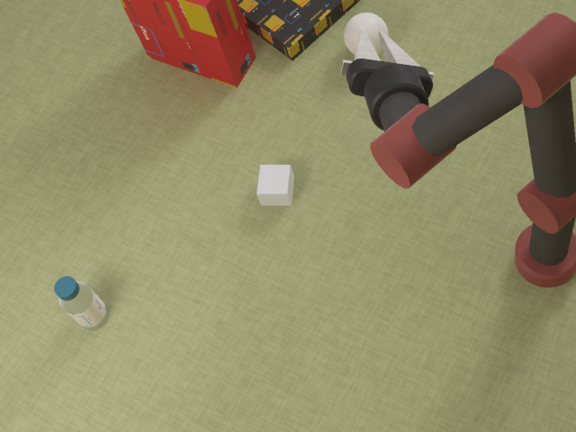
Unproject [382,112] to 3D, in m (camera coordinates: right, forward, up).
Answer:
(0.105, 1.017, 0.116)

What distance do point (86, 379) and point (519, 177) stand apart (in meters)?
0.661

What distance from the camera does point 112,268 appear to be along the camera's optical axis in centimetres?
131.6

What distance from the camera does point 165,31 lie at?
1376 mm

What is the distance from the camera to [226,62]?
1.368 meters

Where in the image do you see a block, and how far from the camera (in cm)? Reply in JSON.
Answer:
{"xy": [275, 184], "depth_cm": 129.1}

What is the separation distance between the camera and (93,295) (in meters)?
1.228

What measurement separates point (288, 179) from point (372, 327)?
244mm

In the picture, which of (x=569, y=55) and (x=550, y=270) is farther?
(x=550, y=270)

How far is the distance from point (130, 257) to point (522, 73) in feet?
2.213

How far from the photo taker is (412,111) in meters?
0.974

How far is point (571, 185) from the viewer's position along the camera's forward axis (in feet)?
3.291

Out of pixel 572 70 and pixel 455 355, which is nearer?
pixel 572 70

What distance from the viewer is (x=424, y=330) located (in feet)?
3.909

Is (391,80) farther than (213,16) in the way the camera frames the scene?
No

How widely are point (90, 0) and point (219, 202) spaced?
48.6 centimetres

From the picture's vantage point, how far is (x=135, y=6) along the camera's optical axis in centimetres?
135.5

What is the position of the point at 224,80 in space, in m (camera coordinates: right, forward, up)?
(-0.100, 1.423, 0.212)
